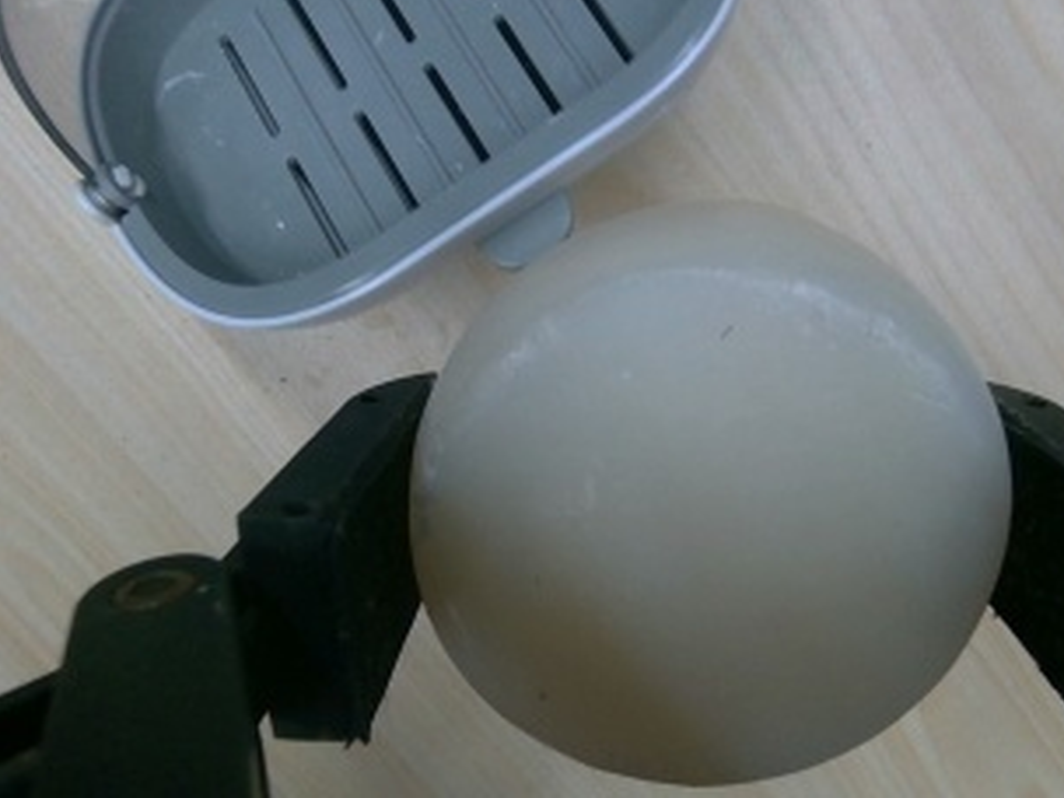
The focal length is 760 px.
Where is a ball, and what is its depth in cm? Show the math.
Position in the image: (712, 481)
Edges: (498, 707), (914, 291)
Size in pixels = √((914 − 498)² + (707 − 291)²) = 588 px
True size ≈ 6.3 cm
Depth = focal length × true size / size in pixels = 760 × 6.3 / 588 = 8.1 cm
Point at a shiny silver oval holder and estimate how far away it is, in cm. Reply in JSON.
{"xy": [323, 117], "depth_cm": 15.0}
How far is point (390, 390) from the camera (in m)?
0.09
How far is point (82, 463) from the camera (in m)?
0.20
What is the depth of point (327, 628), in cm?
6.8
